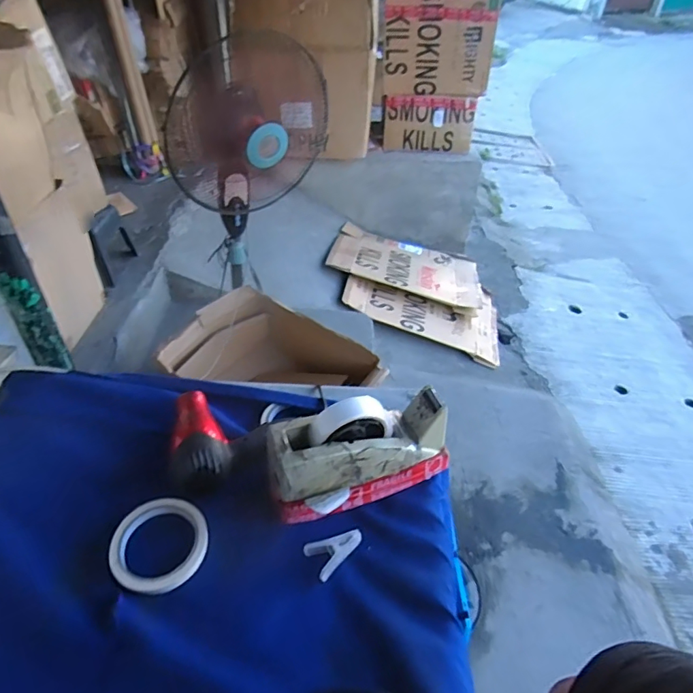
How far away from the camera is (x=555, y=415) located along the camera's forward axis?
1.880 metres

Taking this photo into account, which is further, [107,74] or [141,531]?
[107,74]

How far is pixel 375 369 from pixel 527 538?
27.97 inches

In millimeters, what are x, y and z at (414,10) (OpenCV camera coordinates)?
(298, -1476, 2170)

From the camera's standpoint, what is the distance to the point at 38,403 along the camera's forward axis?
65.1 cm

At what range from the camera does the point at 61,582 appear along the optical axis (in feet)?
1.590

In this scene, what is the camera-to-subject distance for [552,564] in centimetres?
143.9

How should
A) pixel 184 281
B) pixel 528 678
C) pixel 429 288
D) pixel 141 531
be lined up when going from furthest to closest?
pixel 429 288
pixel 184 281
pixel 528 678
pixel 141 531

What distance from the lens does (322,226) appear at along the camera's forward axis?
2598 mm

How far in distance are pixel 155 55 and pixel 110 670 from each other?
7.684ft

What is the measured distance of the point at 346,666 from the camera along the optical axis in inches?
17.42

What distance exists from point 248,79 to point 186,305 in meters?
1.101

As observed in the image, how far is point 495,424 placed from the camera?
5.787 feet

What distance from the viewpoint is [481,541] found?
1487 mm

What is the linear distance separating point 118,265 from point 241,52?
1120 millimetres

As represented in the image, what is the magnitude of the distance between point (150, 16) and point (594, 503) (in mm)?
2499

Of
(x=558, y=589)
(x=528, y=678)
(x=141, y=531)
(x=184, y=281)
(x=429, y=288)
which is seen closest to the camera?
(x=141, y=531)

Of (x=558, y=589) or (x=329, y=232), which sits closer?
(x=558, y=589)

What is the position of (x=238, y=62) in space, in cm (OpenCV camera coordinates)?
(-47.1, -124.1, 215.6)

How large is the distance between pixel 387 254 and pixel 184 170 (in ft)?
3.326

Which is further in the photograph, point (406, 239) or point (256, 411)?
point (406, 239)

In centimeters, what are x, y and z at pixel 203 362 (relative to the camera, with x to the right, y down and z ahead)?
(-38.1, 4.3, 131.4)

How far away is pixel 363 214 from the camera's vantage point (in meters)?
2.654
